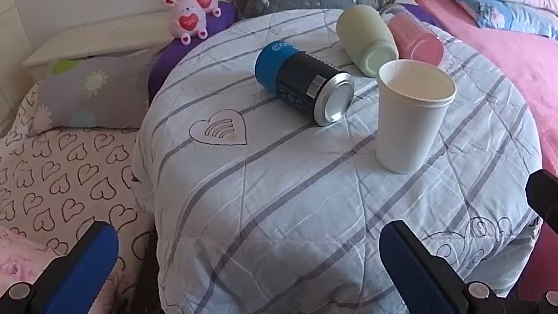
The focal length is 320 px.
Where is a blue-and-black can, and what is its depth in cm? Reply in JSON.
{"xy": [311, 85], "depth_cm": 31.9}
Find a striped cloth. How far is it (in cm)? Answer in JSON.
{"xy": [272, 207], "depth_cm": 27.0}
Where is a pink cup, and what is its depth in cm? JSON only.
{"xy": [417, 44], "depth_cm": 38.3}
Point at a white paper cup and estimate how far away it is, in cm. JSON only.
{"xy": [402, 127], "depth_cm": 24.6}
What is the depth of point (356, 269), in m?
0.227
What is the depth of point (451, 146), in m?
0.295
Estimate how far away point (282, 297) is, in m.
0.277
